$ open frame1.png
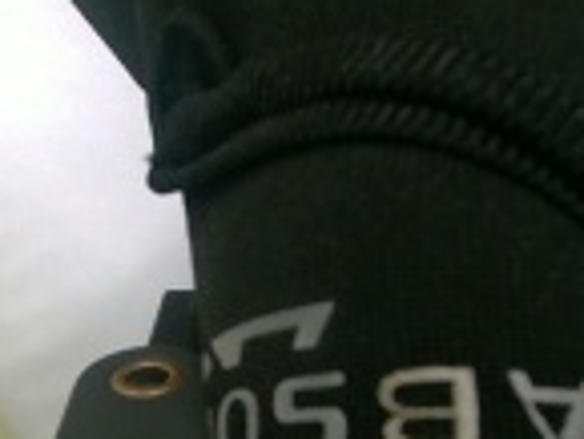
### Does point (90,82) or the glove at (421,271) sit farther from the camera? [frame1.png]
point (90,82)

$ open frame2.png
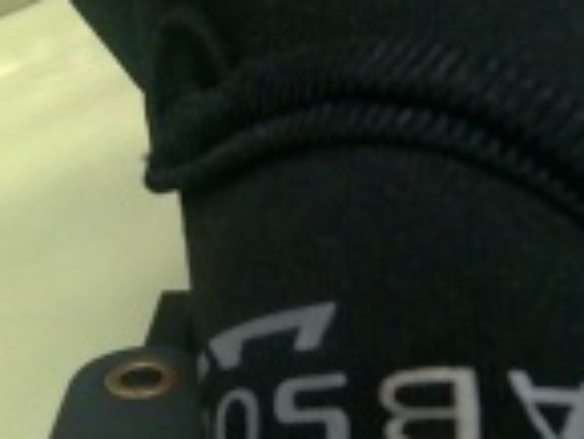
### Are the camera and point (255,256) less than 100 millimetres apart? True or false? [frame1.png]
true

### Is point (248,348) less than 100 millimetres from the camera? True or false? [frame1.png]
true

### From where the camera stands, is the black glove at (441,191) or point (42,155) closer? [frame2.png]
the black glove at (441,191)

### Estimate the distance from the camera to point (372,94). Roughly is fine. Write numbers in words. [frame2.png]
sixty-seven millimetres

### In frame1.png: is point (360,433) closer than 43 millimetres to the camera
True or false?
false

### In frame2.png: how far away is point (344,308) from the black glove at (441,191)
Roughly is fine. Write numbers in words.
eleven millimetres

